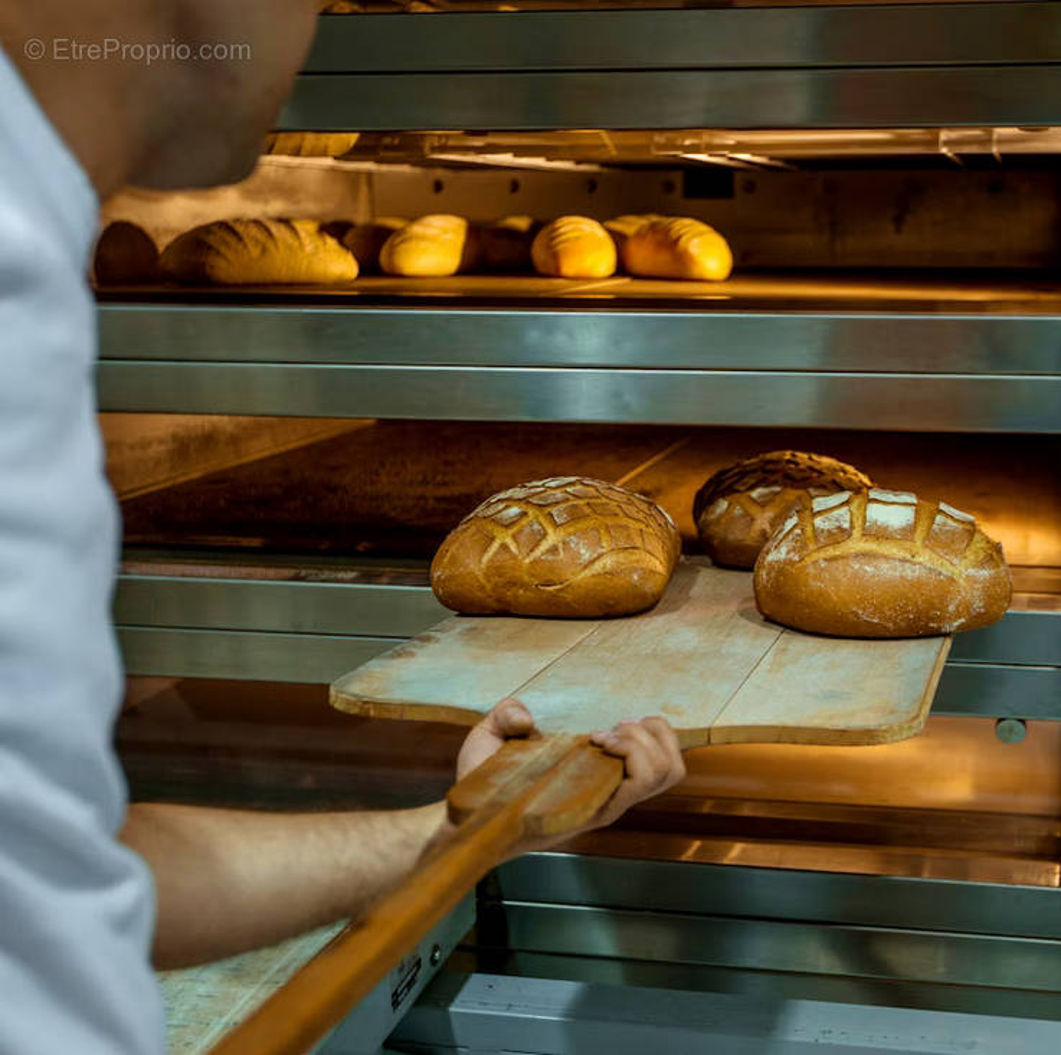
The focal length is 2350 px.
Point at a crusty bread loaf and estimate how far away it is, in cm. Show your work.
Location: (880, 569)
Edge pixels: (756, 566), (1007, 572)
Apparent span = sqrt((1007 - 756)**2 + (572 - 566)**2) = 251 px
Physical span ~ 22.0 cm
Distance = focal length * physical span / apparent span = 2350 * 22.0 / 251 = 206.0 cm
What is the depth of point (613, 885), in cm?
232.7
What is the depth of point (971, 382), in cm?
211.6
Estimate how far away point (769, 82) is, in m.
2.10
